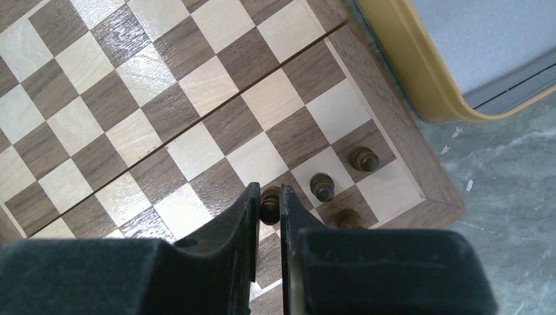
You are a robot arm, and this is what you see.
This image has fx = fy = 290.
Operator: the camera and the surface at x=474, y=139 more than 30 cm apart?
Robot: nope
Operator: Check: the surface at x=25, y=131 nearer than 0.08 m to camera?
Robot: nope
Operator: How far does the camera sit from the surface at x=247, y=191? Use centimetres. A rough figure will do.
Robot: 13
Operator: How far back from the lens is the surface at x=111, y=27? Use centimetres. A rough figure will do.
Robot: 18
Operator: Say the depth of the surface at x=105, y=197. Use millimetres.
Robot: 194
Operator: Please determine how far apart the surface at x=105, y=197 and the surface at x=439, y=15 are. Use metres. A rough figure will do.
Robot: 0.26
